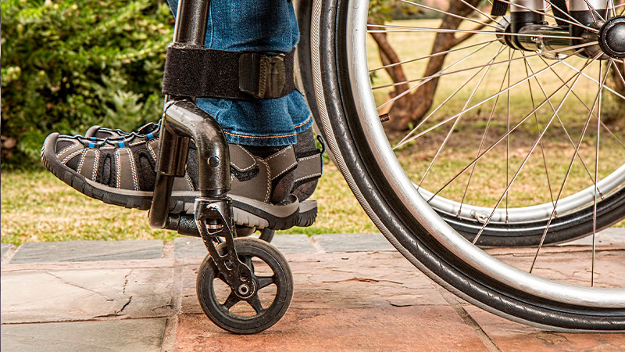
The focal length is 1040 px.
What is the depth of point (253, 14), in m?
1.056
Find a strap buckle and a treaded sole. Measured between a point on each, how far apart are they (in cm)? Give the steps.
Strap buckle: at (262, 74), depth ≈ 105.9 cm
Treaded sole: at (177, 203), depth ≈ 108.0 cm
Offset across the image ≈ 15.9 cm
Depth offset = 108.0 - 105.9 = 2.1 cm
Straight-line distance = √(offset across the image² + depth offset²) = √(15.9² + 2.1²) = 16.0 cm
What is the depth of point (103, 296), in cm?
117.5
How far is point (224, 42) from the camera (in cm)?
106.1
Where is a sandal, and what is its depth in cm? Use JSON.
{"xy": [137, 177], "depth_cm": 109.8}
